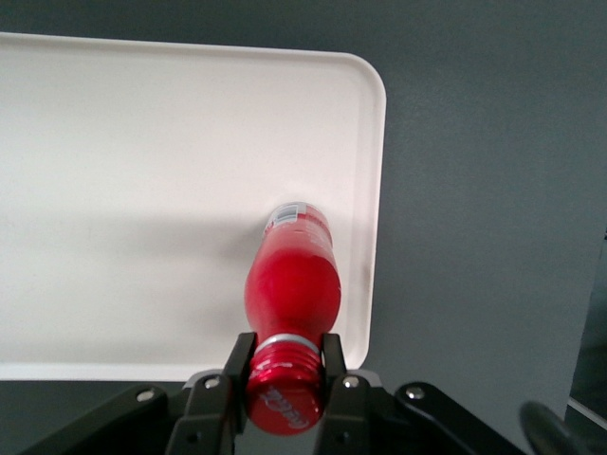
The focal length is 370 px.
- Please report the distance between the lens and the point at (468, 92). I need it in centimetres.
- 29 cm.
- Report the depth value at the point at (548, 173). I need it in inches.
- 12 in.
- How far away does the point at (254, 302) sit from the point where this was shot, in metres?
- 0.17 m.
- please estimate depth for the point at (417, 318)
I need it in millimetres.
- 318 mm.
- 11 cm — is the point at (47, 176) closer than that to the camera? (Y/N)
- N.
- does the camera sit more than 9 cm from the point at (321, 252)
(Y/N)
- Y.
